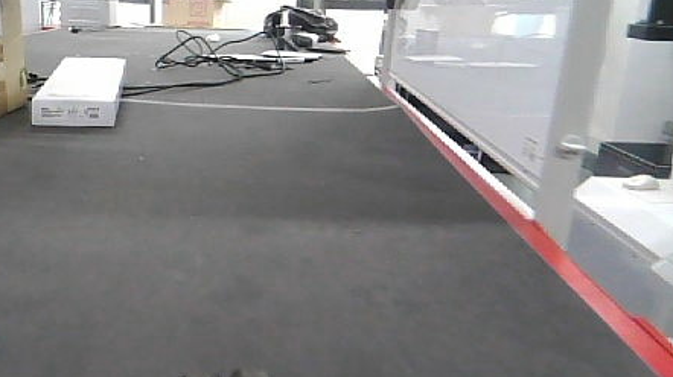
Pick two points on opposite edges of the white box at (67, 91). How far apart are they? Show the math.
True span ≈ 13.9 cm
Edges: (38, 91), (121, 91)
Span in pixels = 121 − 38 = 83 px
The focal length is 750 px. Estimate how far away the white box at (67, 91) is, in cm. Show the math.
Depth = focal length × true span / span in pixels = 750 × 13.9 / 83 = 125.6 cm
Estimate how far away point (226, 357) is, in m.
0.525
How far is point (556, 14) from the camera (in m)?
0.863
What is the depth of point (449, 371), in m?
0.519
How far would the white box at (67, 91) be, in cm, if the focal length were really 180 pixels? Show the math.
Depth = focal length × true span / span in pixels = 180 × 13.9 / 83 = 30.1 cm
